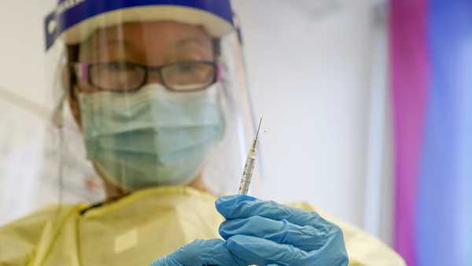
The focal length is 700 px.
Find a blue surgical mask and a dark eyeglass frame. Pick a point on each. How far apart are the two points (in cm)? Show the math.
Blue surgical mask: pixel (151, 134), depth ≈ 65.3 cm
Dark eyeglass frame: pixel (89, 67), depth ≈ 67.4 cm
Gap across the image ≈ 8.9 cm
Depth gap = 67.4 - 65.3 = 2.1 cm
Distance = sqrt(gap across the image^2 + depth gap^2) = sqrt(8.9^2 + 2.1^2) = 9.1 cm
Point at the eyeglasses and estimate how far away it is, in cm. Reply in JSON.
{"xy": [141, 75], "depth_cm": 66.3}
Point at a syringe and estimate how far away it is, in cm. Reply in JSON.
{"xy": [249, 165], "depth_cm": 51.1}
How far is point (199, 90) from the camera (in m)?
0.67
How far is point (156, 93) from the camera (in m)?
0.66
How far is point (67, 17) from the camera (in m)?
0.68
